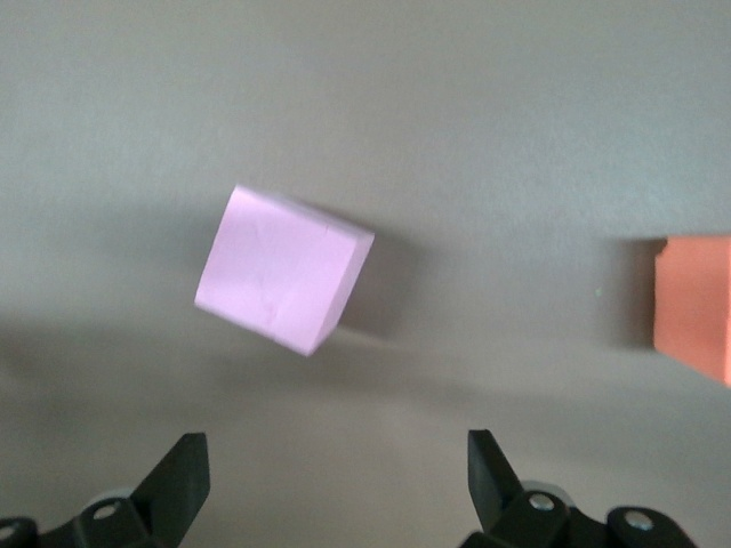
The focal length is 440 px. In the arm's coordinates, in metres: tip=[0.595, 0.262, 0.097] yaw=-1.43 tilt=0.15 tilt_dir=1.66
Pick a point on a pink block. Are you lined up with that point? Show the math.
Pink block: at (286, 262)
Going straight down, the gripper lands at: (374, 357)
Error right in the image ≈ -0.035 m
Error up in the image ≈ 0.061 m
Image right, in the arm's axes = (cos(yaw), sin(yaw)) = (cos(-1.43), sin(-1.43)) = (0.140, -0.990)
Image up, in the arm's axes = (-sin(yaw), cos(yaw)) = (0.990, 0.140)
Move = error right · image right + error up · image up = -0.035 · (0.140, -0.990) + 0.061 · (0.990, 0.140) = (0.055, 0.043) m
New position = tip + move = (0.595, 0.262) + (0.055, 0.043) = (0.650, 0.305) m
Length of the move = √(0.055² + 0.043²) = 0.070 m
Lined up (within 0.02 m)? 0.070 ≥ 0.02, so no
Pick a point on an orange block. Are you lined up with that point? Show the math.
Orange block: at (693, 265)
Going straight down, the gripper lands at: (374, 357)
Error right in the image ≈ 0.157 m
Error up in the image ≈ 0.056 m
Image right, in the arm's axes = (cos(yaw), sin(yaw)) = (cos(-1.43), sin(-1.43)) = (0.140, -0.990)
Image up, in the arm's axes = (-sin(yaw), cos(yaw)) = (0.990, 0.140)
Move = error right · image right + error up · image up = 0.157 · (0.140, -0.990) + 0.056 · (0.990, 0.140) = (0.077, -0.148) m
New position = tip + move = (0.595, 0.262) + (0.077, -0.148) = (0.672, 0.114) m
Length of the move = √(0.077² + (-0.148)²) = 0.167 m
Lined up (within 0.02 m)? 0.167 ≥ 0.02, so no
